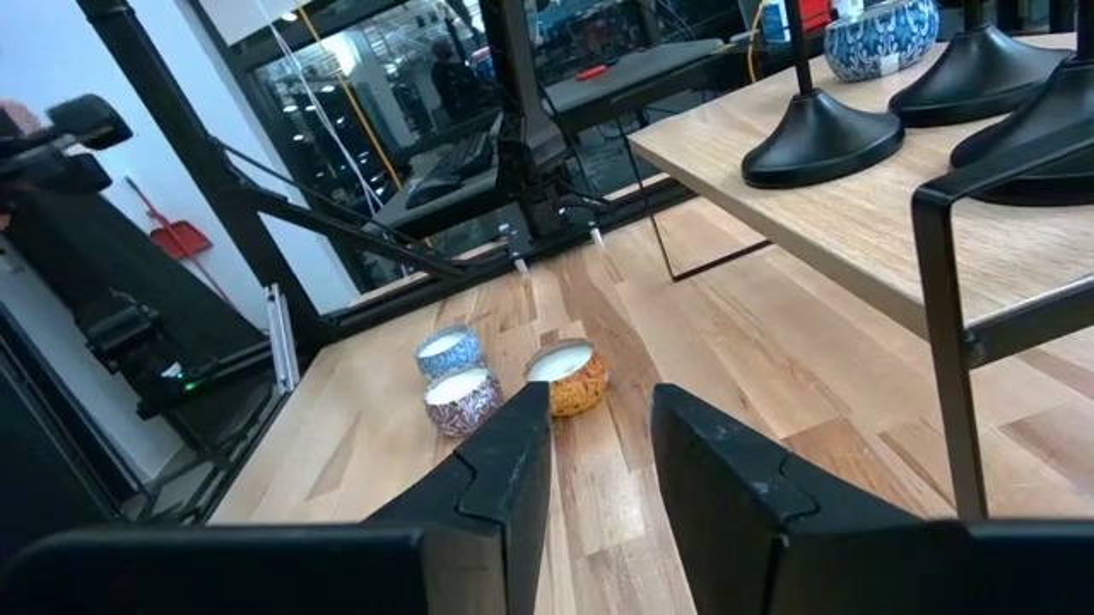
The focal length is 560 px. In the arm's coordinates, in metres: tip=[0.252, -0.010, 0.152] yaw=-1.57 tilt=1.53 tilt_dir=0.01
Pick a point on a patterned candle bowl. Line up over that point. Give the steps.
Patterned candle bowl: pixel (568, 366)
Spot straight below the gripper: below the image
Error right in the image ≈ -0.055 m
Error up in the image ≈ 0.268 m
Image right, in the arm's axes = (cos(yaw), sin(yaw)) = (cos(-1.57), sin(-1.57)) = (0.001, -1.000)
Image up, in the arm's axes = (-sin(yaw), cos(yaw)) = (1.000, 0.001)
Move = error right × image right + error up × image up = -0.055 × (0.001, -1.000) + 0.268 × (1.000, 0.001) = (0.268, 0.055) m
New position = tip + move = (0.252, -0.010) + (0.268, 0.055) = (0.520, 0.045) m
Length of the move = √(0.268² + 0.055²) = 0.274 m
Lined up before the move (within 0.02 m)? 0.274 ≥ 0.02, so no
